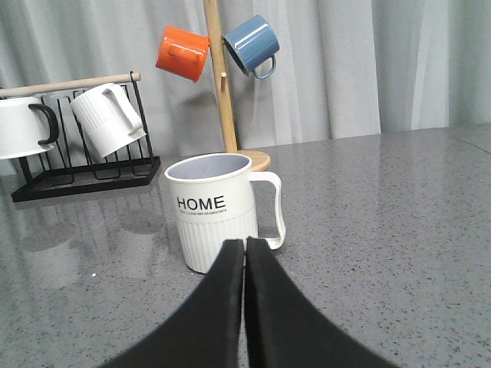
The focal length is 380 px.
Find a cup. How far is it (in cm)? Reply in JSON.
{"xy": [253, 44], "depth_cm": 59.5}
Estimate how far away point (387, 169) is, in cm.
56.6
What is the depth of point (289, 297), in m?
0.08
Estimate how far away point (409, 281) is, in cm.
31.4
